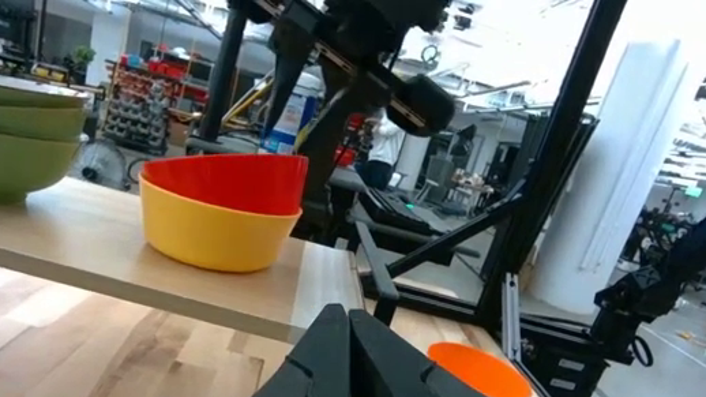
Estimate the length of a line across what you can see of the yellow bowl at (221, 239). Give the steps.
Physical size ≈ 4.2 cm
Edge pixels: (203, 268), (218, 206)
Size in the image = √((218 − 203)² + (268 − 206)²) = 64 px
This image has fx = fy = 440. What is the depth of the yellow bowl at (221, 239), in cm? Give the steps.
Depth = focal length × physical size ÷ size in the image = 440 × 4.2 ÷ 64 = 28.9 cm
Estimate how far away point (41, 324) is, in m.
0.419
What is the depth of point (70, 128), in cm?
31.9
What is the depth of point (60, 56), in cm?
376.0
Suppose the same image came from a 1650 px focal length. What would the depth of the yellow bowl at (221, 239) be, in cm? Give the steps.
Depth = focal length × physical size ÷ size in the image = 1650 × 4.2 ÷ 64 = 108.3 cm
